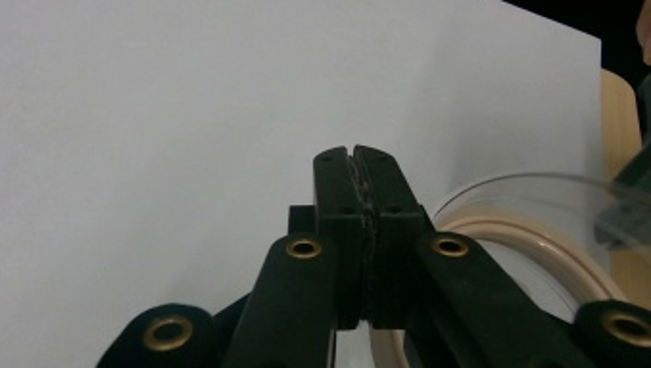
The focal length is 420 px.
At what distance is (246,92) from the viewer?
281 millimetres

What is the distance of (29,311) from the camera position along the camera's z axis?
172mm

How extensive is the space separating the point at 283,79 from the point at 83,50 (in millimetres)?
132

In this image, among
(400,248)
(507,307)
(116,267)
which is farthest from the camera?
(116,267)

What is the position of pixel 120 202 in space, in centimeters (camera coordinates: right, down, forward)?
(-10.5, 0.9, 21.1)

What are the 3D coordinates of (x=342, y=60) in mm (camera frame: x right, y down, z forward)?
(13, -97, 328)

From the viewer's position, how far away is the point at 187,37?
30.4 cm

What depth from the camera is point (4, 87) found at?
0.240m

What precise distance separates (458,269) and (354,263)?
0.88 inches

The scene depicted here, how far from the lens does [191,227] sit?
21.2 centimetres

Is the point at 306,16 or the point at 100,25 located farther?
the point at 306,16

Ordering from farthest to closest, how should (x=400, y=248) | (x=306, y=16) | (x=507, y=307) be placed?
(x=306, y=16)
(x=400, y=248)
(x=507, y=307)

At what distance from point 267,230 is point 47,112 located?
0.145 meters

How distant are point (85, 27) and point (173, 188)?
0.503 feet

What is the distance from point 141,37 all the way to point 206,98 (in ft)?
0.248

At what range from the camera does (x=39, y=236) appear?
191 millimetres

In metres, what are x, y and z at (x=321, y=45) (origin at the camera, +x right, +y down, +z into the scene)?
(-0.003, -0.111, 0.334)

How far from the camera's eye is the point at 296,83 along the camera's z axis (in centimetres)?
29.9

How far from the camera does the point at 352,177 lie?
10.2cm

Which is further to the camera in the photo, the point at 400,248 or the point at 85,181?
the point at 85,181

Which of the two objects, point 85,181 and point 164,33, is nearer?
point 85,181

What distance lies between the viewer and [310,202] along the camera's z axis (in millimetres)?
238

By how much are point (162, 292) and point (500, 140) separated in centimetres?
25.0
